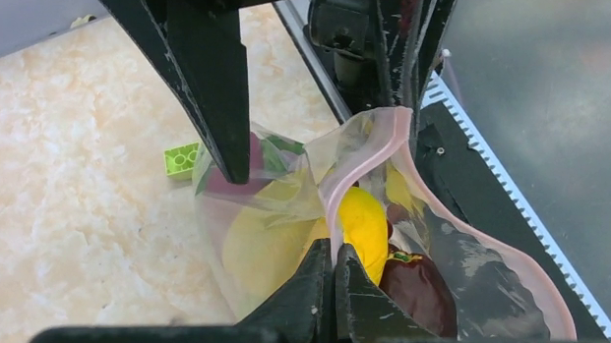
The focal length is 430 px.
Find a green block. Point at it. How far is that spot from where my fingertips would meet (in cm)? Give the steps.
Where the fingertips would meet: pixel (332, 254), depth: about 14.9 cm
Green block: pixel (182, 155), depth: about 45.9 cm
Ahead = object depth - fingertip depth = 45.9 - 14.9 = 31.0 cm
Right of the fingertips: about -16.2 cm
Down from the fingertips: about -6.7 cm
Total distance = sqrt(ahead^2 + right^2 + down^2) = sqrt(31.0^2 + (-16.2)^2 + (-6.7)^2) = 35.6 cm
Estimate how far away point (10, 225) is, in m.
0.461
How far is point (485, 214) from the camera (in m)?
0.437
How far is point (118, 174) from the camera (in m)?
0.478
